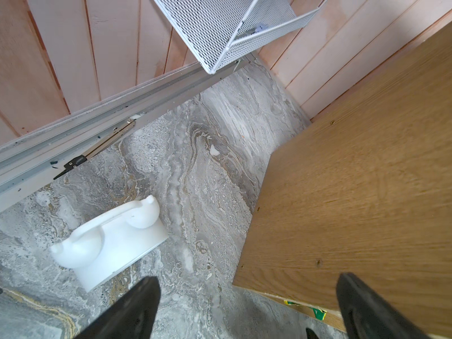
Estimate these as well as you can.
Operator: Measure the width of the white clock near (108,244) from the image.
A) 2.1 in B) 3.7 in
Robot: A) 2.1 in
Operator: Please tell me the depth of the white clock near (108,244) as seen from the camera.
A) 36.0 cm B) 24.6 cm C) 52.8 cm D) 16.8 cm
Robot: D) 16.8 cm
